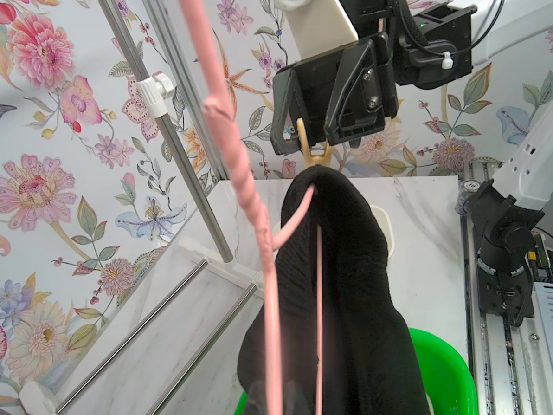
1. Work out how far point (489, 51) is from the camera's viewpoint.
A) 331mm B) 472mm C) 961mm D) 674mm
A
2. Work out how far point (471, 393) is from the camera's viewpoint.
A) 331mm B) 497mm
A
3. Work out how far point (166, 272) is from the camera's viewpoint.
A) 527mm B) 768mm C) 1119mm D) 1632mm
B
4. Work out how far point (422, 223) is from the camera's viewpoint.
A) 676mm B) 397mm C) 233mm
A
